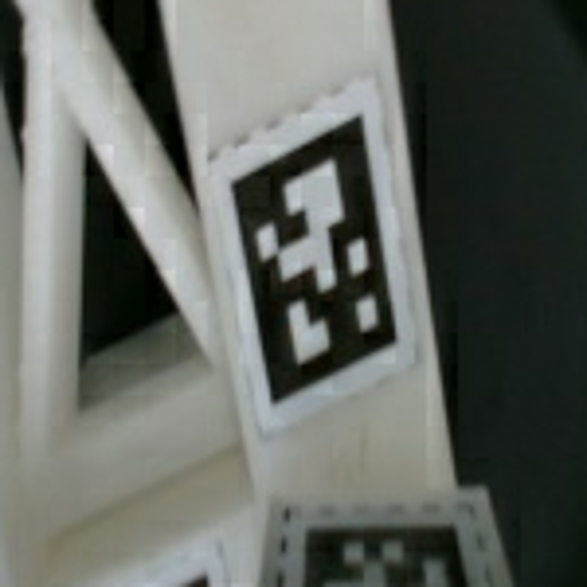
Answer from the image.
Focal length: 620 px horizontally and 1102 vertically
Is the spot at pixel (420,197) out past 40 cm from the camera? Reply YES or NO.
NO.
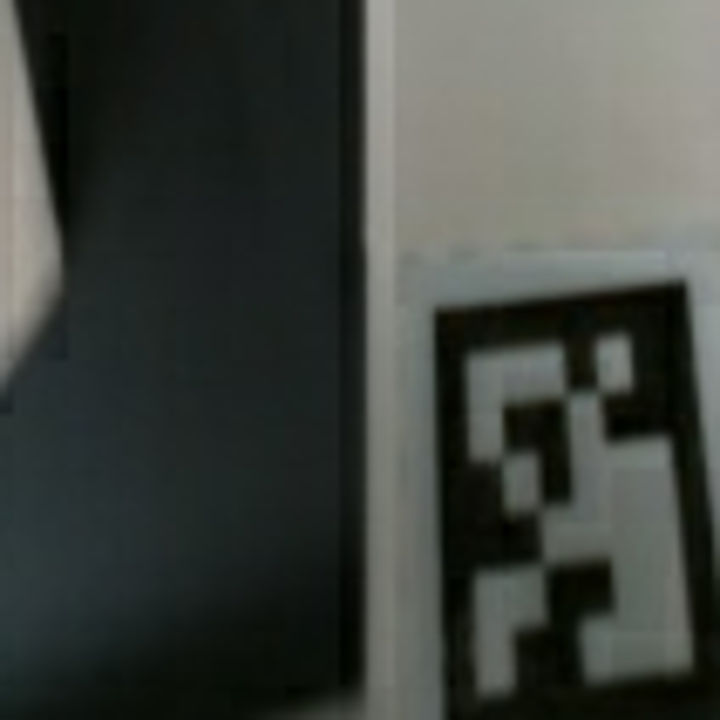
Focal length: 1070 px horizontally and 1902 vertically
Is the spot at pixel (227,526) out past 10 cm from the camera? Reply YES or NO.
YES.
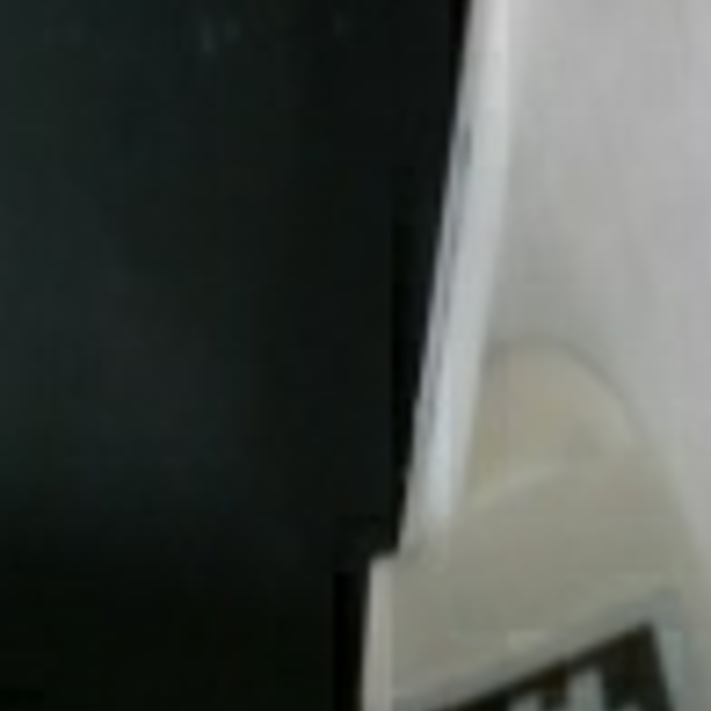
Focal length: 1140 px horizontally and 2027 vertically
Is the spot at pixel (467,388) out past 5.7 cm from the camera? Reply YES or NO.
YES.
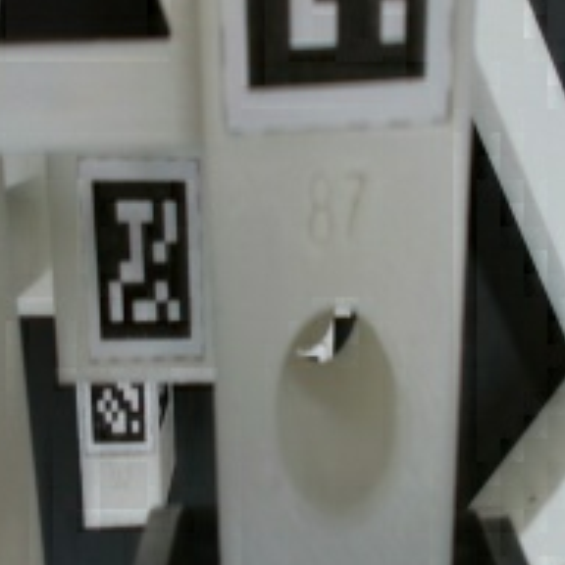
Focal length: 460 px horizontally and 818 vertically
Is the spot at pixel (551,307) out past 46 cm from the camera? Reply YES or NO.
NO.
